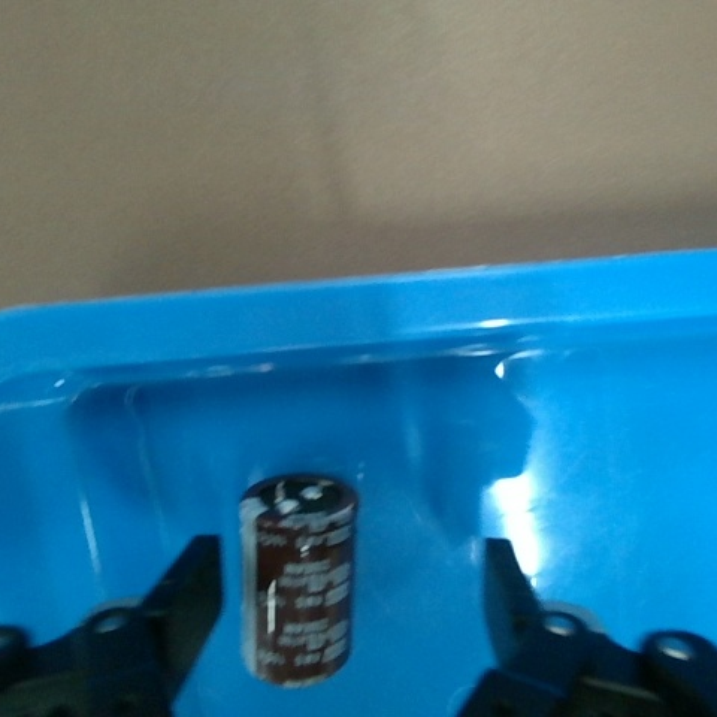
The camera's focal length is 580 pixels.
Operator: Let me know whether the capacitor exceeds 1.5 cm in width.
(1) Yes
(2) No
Robot: (1)
Operator: Looking at this picture, how long is the capacitor?
(1) 5.3 cm
(2) 11.0 cm
Robot: (1)
Operator: How far away from the viewer does the capacitor sit?
(1) 6.3 cm
(2) 30.2 cm
(3) 13.8 cm
(4) 66.1 cm
Robot: (3)
